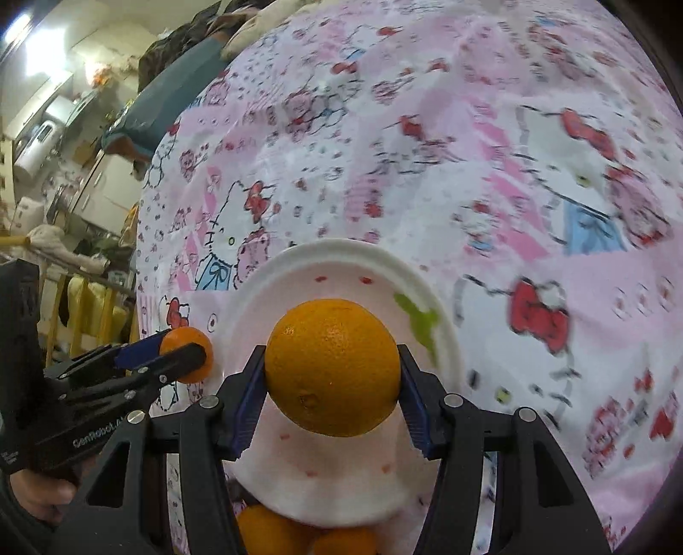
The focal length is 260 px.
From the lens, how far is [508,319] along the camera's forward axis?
0.397 feet

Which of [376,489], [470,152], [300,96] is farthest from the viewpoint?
[300,96]

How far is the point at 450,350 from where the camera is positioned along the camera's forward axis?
12.6 centimetres

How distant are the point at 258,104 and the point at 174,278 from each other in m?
0.25

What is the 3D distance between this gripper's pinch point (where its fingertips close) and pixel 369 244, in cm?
7.7

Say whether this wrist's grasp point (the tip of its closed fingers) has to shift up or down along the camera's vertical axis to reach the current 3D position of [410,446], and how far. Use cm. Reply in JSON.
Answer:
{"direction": "down", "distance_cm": 5.8}

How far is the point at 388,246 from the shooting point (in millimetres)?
180

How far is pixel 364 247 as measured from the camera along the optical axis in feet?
0.56

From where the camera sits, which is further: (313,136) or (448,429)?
(313,136)

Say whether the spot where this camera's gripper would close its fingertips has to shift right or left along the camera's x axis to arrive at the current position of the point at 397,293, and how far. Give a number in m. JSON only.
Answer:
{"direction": "right", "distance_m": 0.040}

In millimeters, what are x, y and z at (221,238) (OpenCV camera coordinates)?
(-121, -50, 272)

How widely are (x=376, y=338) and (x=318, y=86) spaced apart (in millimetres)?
308

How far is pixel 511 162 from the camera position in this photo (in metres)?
0.14

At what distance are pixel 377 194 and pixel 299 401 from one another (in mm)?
157

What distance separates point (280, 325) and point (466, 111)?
230mm

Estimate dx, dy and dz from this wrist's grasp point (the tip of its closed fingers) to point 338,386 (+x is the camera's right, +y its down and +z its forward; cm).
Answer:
(0.1, -0.2, -4.4)

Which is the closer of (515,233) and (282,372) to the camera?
(282,372)

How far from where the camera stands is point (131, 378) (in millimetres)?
109

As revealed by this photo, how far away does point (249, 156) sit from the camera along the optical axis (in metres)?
0.29

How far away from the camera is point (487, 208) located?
0.14 m

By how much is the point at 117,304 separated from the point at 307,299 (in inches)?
76.77

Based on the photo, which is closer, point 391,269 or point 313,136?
point 391,269

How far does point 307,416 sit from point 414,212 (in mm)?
146

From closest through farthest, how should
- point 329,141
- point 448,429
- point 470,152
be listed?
point 448,429 < point 470,152 < point 329,141

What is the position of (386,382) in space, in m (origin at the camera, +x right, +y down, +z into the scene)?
(0.020, 0.036, 0.089)

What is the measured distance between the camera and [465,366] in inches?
4.98

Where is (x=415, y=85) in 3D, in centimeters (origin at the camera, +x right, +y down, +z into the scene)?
(8.0, -18.8, 18.7)
